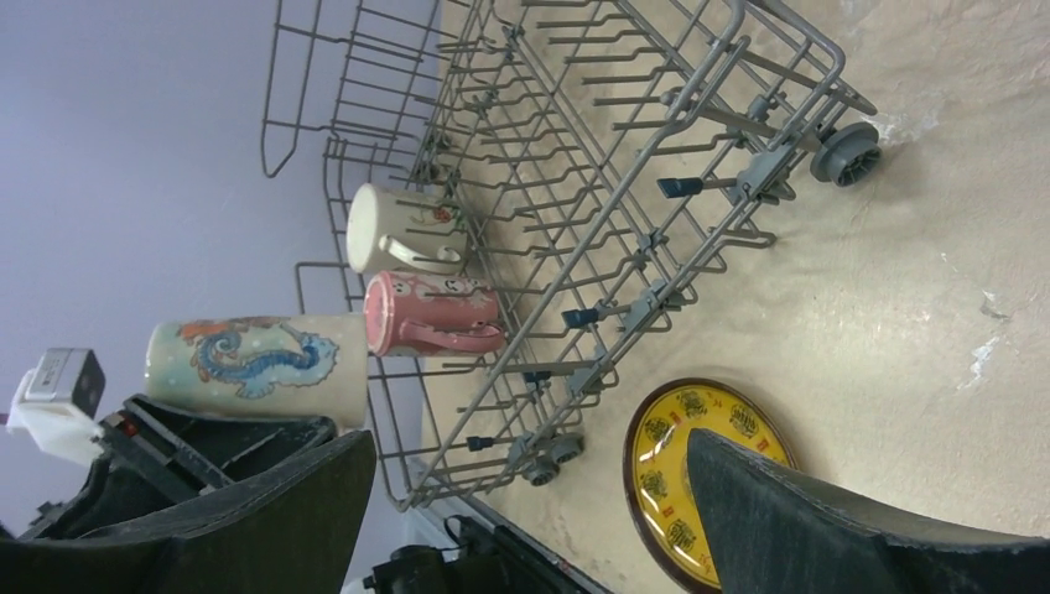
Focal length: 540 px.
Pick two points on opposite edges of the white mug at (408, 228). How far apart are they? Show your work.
Real size ≈ 14.3 cm
Edges: (347, 228), (465, 229)
Size in the image = √((465 − 347)² + (229 − 228)²) = 118 px
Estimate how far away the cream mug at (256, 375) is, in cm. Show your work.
Real size ≈ 7.1 cm
Edges: (256, 317), (256, 416)
Size in the image = 416 − 317 = 99 px
Depth = focal length × real size ÷ size in the image = 540 × 7.1 ÷ 99 = 38.7 cm
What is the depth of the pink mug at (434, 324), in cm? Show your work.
Real size ≈ 8.3 cm
Edges: (434, 275), (434, 355)
Size in the image = 355 − 275 = 80 px
Depth = focal length × real size ÷ size in the image = 540 × 8.3 ÷ 80 = 56.0 cm
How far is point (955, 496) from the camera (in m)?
0.263
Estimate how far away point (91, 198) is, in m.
0.595
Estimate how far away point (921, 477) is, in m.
0.276
